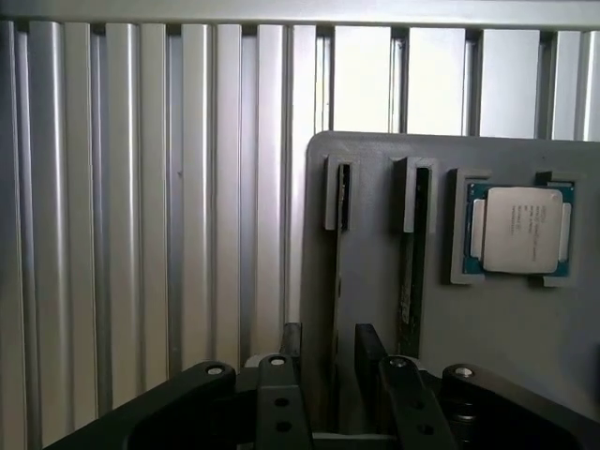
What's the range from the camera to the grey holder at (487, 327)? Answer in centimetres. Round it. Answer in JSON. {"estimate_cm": 20}
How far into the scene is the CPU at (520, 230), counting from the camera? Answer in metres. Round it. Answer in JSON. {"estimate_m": 0.18}
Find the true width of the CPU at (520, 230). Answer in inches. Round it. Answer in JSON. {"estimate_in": 2}
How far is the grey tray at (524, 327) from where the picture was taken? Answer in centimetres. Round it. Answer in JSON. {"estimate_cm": 20}
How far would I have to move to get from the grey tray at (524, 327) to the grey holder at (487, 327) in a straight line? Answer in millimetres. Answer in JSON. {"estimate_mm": 20}
